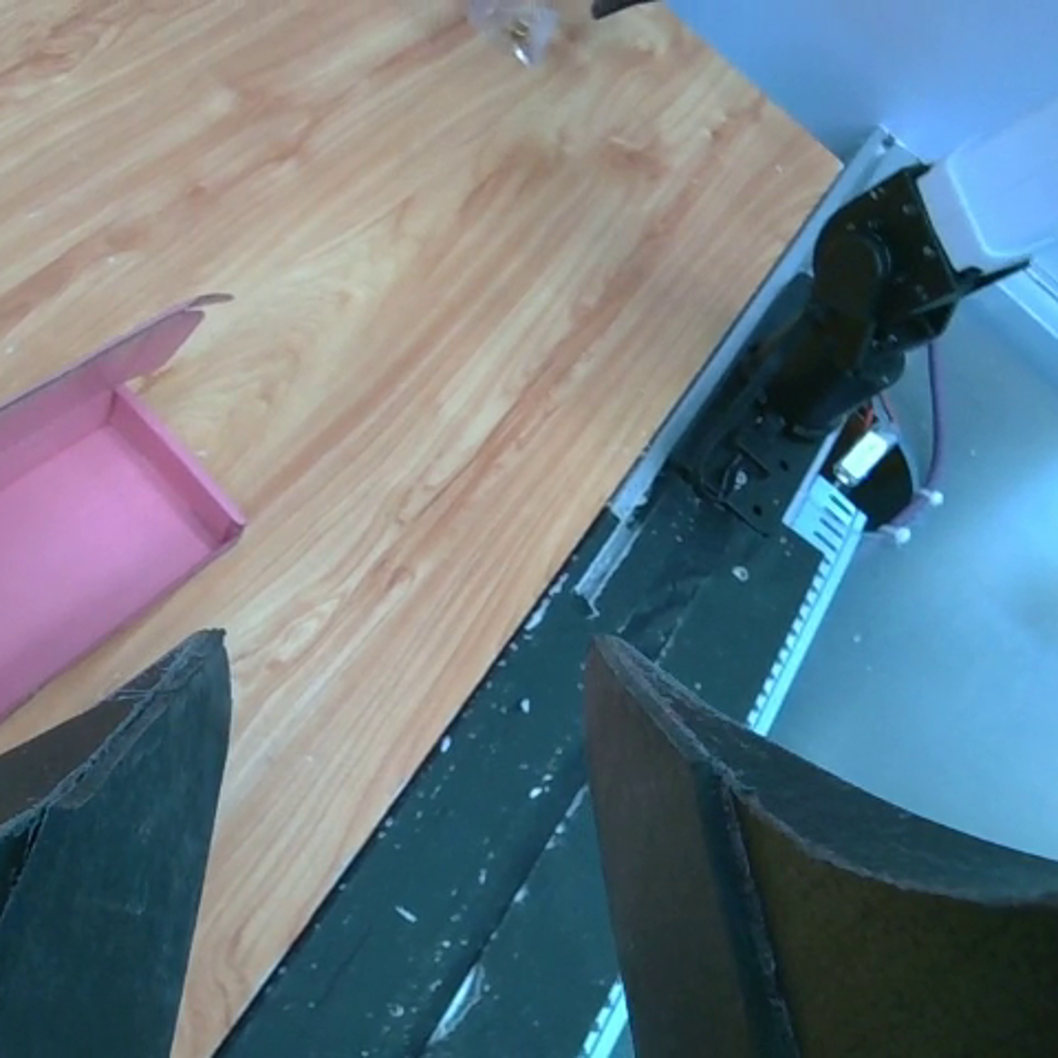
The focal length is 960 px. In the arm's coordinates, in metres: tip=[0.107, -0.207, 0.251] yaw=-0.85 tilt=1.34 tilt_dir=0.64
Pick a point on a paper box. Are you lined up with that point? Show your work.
Paper box: pixel (36, 530)
Spot straight below the gripper: (197, 842)
Gap right in the image ≈ -0.076 m
Gap up in the image ≈ 0.118 m
Image right, in the arm's axes = (cos(yaw), sin(yaw)) = (cos(-0.85), sin(-0.85)) = (0.660, -0.751)
Image up, in the arm's axes = (-sin(yaw), cos(yaw)) = (0.751, 0.660)
Move = gap right · image right + gap up · image up = -0.076 · (0.660, -0.751) + 0.118 · (0.751, 0.660) = (0.038, 0.135) m
New position = tip + move = (0.107, -0.207) + (0.038, 0.135) = (0.145, -0.072) m
Length of the move = √(0.038² + 0.135²) = 0.140 m
Lined up (within 0.02 m)? 0.140 ≥ 0.02, so no
